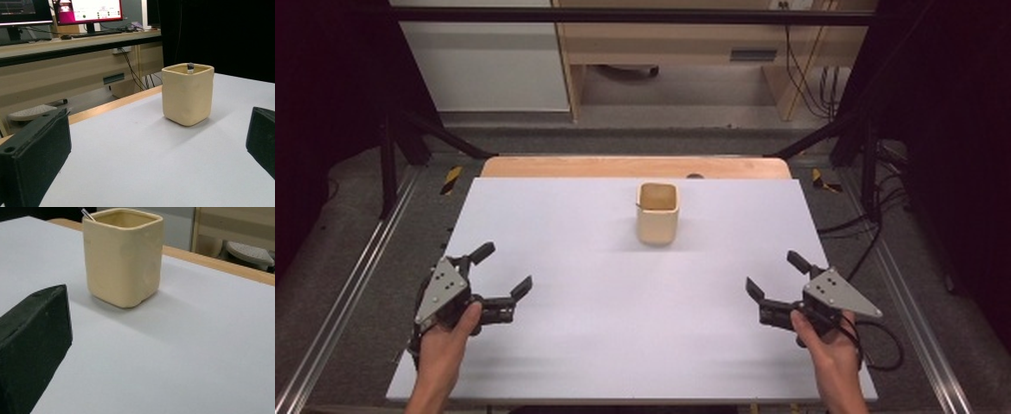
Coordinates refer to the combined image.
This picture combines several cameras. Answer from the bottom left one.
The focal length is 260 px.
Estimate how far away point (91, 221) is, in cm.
29.7
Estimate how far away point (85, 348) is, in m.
0.269
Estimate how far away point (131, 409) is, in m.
0.211
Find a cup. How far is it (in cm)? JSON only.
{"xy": [123, 256], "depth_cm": 29.2}
